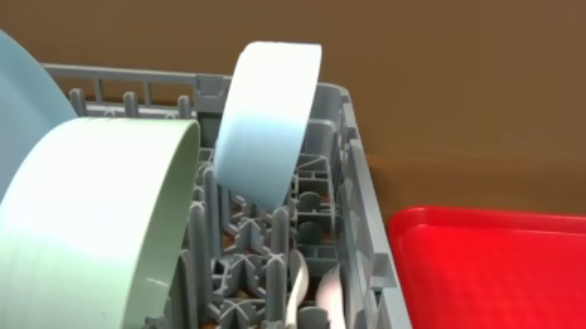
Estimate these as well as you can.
the point at (383, 99) compared to the point at (479, 254), nearer ... the point at (479, 254)
depth to the point at (407, 111) ... 59.5 cm
distance camera to the point at (109, 217) ... 15.1 cm
camera-nearest of the point at (68, 198) and the point at (157, 59) ... the point at (68, 198)
